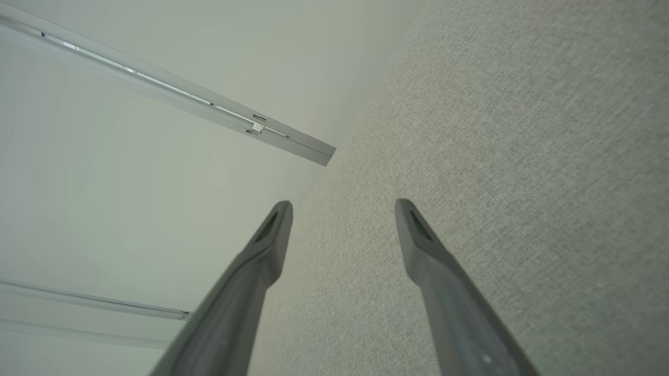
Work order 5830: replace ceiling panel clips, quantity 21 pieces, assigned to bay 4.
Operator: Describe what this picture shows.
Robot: A tilted view past two grey gripper fingers shows a speckled grey textured surface beside a plain pale surface with long narrow strips across it.
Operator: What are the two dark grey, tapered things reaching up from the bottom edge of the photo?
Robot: Gripper fingers
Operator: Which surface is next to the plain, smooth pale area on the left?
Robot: A speckled grey textured surface
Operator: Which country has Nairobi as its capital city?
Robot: Nairobi is the capital of Kenya.
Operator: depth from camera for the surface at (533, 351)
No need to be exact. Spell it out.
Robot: one hundred seventeen millimetres
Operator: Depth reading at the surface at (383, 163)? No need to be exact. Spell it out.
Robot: two hundred sixty-nine millimetres
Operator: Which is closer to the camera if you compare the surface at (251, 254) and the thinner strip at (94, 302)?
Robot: the surface at (251, 254)
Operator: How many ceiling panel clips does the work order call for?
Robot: The work order calls for 21 pieces.
